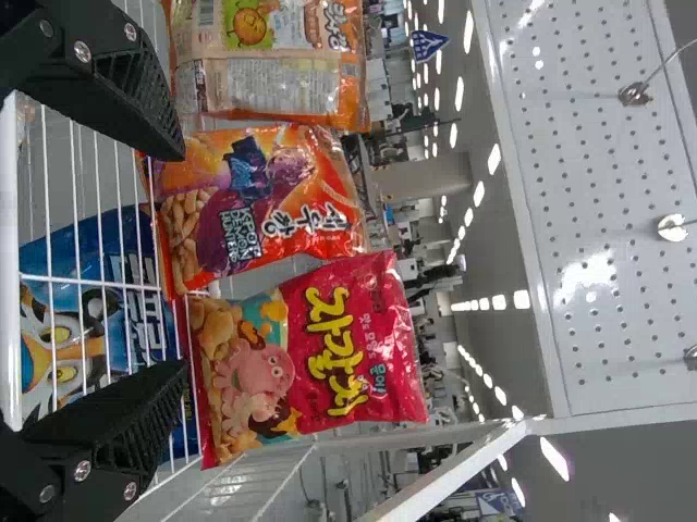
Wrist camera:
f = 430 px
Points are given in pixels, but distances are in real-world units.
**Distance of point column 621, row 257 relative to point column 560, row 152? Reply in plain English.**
approx 0.125 m

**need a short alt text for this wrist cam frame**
Sideways view of snack bags by a white wire rack

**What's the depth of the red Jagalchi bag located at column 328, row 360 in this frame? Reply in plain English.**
It's roughly 0.410 m from the lens.

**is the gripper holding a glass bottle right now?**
No, no bottle there.

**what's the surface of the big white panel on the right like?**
It's covered in a regular grid of small round holes.

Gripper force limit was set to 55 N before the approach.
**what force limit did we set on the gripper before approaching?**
The gripper force limit was set to 55 N.

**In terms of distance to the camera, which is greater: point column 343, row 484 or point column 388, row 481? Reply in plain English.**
Point column 388, row 481 is further.

